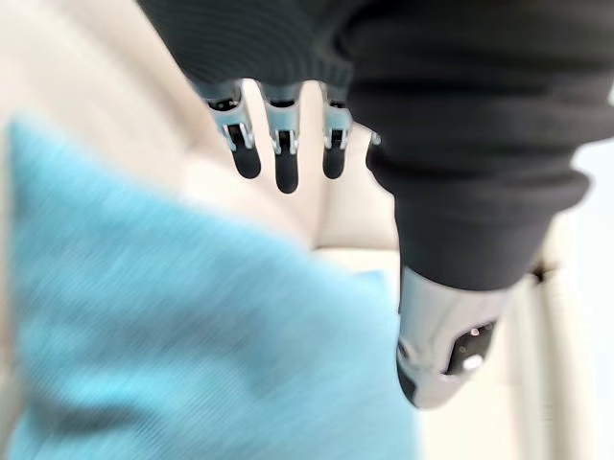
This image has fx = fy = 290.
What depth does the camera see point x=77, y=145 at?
159 mm.
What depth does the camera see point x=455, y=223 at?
54 mm.
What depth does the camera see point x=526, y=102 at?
47 mm.
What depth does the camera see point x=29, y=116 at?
143 mm.
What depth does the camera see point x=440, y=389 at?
67 mm.
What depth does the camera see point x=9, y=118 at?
136 mm.
